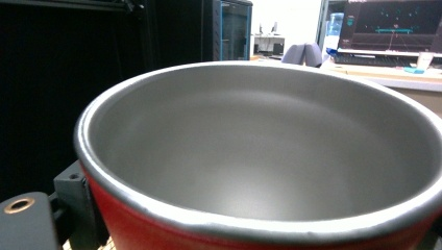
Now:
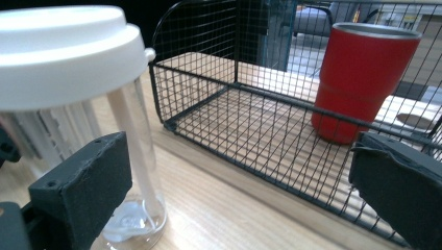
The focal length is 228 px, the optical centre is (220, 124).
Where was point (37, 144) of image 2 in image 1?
moved
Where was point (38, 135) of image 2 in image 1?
moved
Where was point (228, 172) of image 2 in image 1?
out of view
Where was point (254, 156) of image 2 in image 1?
out of view
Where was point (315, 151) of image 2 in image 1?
out of view
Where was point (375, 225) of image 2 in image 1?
out of view
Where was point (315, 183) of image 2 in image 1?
out of view
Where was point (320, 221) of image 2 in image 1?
out of view
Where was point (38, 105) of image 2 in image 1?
moved
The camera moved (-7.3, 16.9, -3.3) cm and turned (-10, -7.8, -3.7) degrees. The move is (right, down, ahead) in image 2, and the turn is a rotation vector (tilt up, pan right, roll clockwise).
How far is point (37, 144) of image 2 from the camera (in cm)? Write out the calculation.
Match in image 1: it moved, so can't triangulate
Depth by eye ≈ 10.7 cm
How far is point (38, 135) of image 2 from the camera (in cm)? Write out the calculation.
Match in image 1: it moved, so can't triangulate
Depth by eye ≈ 10.5 cm
